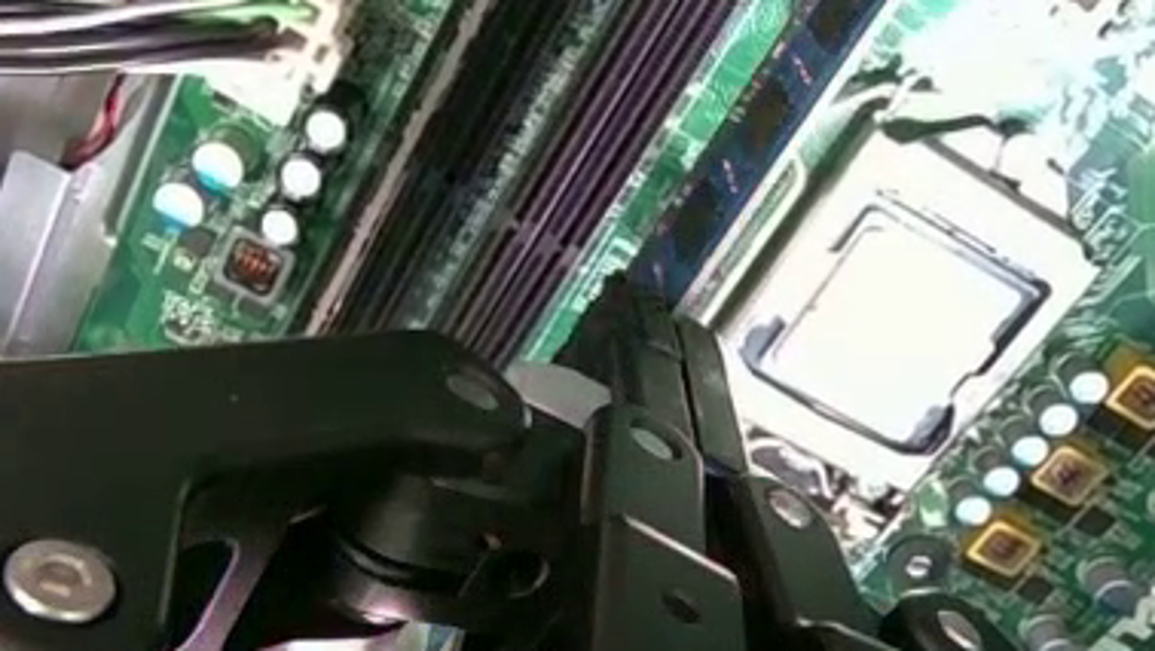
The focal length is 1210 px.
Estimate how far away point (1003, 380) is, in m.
0.204
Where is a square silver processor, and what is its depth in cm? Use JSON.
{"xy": [912, 282], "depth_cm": 19.6}
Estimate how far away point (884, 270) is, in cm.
19.5
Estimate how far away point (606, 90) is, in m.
0.183
